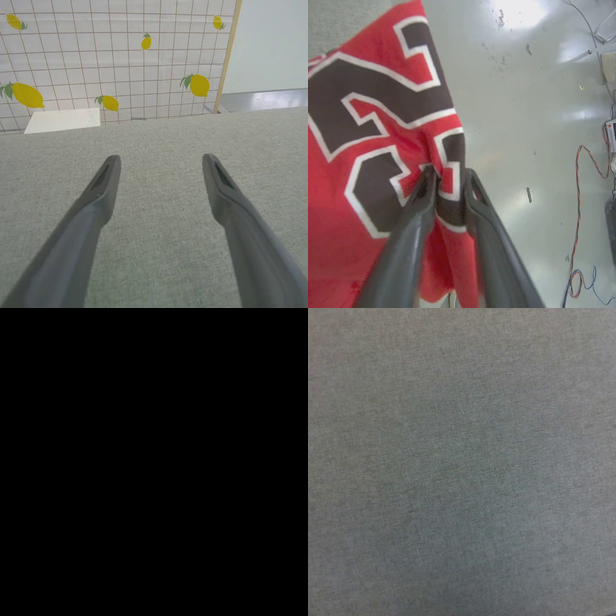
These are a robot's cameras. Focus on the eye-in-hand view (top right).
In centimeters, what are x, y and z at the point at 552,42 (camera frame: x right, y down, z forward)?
(38.6, -48.1, 93.4)

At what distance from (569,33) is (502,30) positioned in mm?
552

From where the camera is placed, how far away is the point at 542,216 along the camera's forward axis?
0.840 metres

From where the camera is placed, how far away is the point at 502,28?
714 millimetres

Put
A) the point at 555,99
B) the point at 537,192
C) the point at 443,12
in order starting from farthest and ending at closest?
the point at 555,99 > the point at 537,192 > the point at 443,12

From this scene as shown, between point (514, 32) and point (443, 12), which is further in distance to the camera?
point (514, 32)

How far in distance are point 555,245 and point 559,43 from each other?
2.883 ft

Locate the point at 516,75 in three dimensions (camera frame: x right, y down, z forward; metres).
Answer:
(0.188, -0.270, 0.744)

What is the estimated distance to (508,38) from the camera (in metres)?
0.732

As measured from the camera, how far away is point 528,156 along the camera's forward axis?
0.760m

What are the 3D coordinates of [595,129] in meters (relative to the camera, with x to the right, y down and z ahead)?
(0.692, -0.126, 1.156)

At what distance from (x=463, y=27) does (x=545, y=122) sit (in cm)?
45.8

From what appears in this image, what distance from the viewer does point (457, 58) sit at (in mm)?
633

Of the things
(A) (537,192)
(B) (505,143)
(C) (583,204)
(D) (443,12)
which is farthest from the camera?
(C) (583,204)

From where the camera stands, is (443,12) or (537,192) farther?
(537,192)

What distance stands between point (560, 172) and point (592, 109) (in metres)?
0.492

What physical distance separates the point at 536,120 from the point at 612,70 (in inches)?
34.10

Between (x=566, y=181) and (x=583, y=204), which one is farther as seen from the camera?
(x=583, y=204)

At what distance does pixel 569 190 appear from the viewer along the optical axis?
930 mm

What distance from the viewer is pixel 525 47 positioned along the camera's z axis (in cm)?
79.8

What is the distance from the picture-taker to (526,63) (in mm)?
789

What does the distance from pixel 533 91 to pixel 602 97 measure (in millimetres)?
704

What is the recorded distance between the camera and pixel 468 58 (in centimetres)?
64.4
